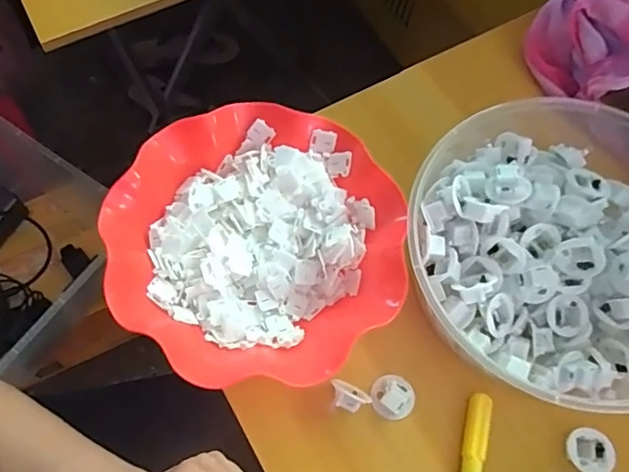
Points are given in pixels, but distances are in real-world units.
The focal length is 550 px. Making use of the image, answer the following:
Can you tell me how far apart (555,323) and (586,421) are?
0.07 metres

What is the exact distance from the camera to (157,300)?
407mm

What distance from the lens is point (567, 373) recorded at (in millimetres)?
422

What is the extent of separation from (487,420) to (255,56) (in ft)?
3.49

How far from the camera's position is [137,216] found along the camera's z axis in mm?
427

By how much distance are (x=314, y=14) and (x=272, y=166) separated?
2.827ft

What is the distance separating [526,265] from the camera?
426mm

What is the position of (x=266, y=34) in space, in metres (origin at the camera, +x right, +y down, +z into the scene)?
(-0.112, -0.454, 1.238)

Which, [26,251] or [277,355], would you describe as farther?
[26,251]

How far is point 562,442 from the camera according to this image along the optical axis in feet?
1.39

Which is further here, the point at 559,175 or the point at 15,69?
the point at 15,69

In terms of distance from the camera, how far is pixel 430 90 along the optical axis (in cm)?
60.5

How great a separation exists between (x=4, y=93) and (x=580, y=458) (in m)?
0.88

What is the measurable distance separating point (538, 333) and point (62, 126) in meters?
0.94

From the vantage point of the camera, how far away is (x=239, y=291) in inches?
17.31

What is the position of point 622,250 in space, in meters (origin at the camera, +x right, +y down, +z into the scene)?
(0.229, 0.012, 0.441)

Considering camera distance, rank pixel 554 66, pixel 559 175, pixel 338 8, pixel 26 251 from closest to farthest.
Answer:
pixel 559 175 < pixel 554 66 < pixel 26 251 < pixel 338 8

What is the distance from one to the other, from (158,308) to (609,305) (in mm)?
345

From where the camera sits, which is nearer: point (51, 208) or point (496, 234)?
point (496, 234)

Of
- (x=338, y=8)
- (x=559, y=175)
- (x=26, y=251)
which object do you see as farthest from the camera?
(x=338, y=8)

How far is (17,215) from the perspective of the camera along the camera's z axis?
797 mm

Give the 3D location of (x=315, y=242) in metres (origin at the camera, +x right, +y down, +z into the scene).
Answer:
(0.000, 0.005, 0.445)

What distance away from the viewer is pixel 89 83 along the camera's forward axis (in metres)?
1.23
